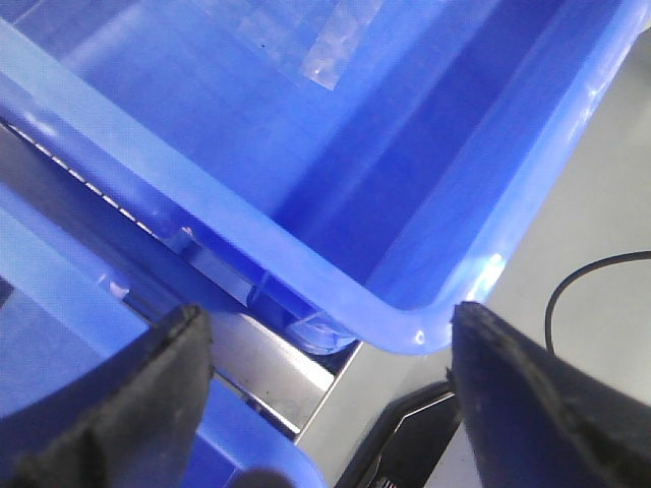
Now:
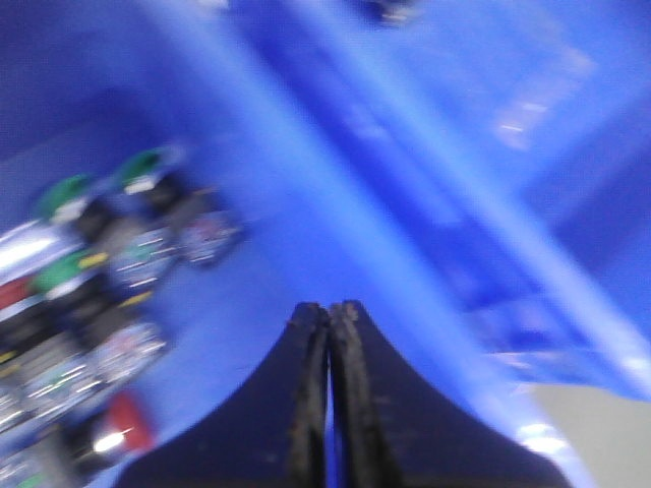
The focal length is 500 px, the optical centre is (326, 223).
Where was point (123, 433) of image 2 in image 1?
out of view
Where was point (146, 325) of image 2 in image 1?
out of view
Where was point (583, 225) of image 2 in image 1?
[399, 140]
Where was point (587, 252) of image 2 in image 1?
[407, 167]
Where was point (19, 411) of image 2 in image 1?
out of view
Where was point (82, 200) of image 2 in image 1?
out of view
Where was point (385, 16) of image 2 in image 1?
out of view
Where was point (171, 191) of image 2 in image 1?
out of view
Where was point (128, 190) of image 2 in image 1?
out of view
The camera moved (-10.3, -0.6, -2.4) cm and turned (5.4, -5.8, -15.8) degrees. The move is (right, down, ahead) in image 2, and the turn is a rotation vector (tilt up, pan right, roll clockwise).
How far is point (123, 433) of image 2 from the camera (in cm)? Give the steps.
In image 1: out of view, so can't triangulate
Estimated depth ≈ 25.3 cm
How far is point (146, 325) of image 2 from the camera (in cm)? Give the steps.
In image 1: out of view, so can't triangulate
Estimated depth ≈ 27.3 cm
